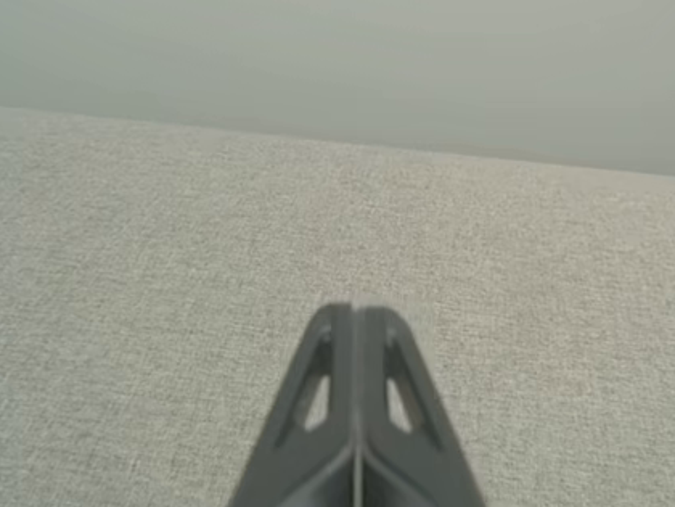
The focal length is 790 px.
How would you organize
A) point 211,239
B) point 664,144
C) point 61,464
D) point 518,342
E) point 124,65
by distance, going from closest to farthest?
1. point 61,464
2. point 518,342
3. point 211,239
4. point 664,144
5. point 124,65

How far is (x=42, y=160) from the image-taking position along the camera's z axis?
1.386 ft

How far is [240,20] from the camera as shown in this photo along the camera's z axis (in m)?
0.653

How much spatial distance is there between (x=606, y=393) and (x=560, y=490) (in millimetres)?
53

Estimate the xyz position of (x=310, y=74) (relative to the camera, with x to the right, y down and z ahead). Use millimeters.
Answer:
(-23, -152, 671)

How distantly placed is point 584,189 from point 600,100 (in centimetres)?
22.2

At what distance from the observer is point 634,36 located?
0.594m

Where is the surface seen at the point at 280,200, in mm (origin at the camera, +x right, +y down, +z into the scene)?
(-30, -27, 400)

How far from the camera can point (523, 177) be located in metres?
0.447

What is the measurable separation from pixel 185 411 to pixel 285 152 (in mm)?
207

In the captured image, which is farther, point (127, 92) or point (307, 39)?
point (127, 92)

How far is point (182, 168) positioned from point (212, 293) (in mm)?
114

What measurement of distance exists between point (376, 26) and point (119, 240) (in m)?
0.349

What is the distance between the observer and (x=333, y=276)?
0.346m

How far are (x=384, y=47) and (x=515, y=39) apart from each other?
10.3 cm

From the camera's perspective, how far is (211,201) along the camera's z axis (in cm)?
39.2

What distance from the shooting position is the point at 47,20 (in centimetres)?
69.3

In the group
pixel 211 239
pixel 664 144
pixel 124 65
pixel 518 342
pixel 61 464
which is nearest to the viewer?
pixel 61 464

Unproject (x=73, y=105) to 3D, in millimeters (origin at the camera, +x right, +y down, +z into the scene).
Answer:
(-252, -140, 743)

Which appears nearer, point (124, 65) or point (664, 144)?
point (664, 144)

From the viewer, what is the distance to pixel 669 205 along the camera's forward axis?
1.391 feet

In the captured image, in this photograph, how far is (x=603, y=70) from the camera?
614 mm
